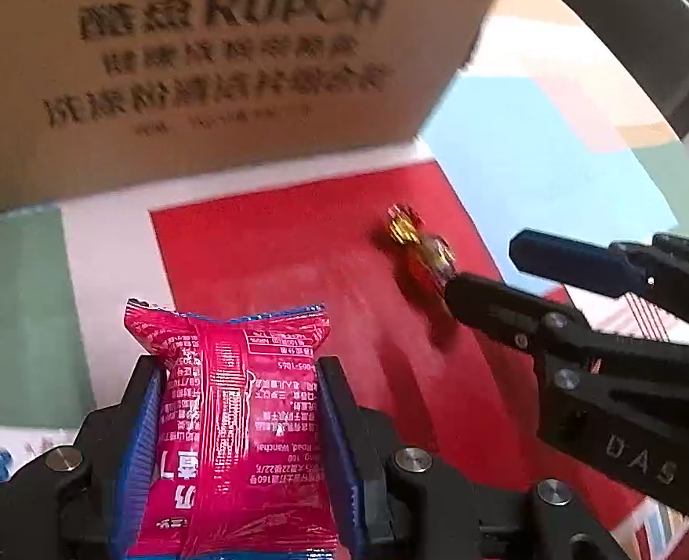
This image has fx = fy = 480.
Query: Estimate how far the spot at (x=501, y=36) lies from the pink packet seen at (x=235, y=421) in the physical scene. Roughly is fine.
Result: 38 cm
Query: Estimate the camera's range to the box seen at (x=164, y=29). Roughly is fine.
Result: 12 cm
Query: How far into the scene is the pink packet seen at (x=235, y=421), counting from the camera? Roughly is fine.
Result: 10 cm
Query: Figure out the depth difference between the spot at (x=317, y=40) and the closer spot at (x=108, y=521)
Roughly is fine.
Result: 9 cm
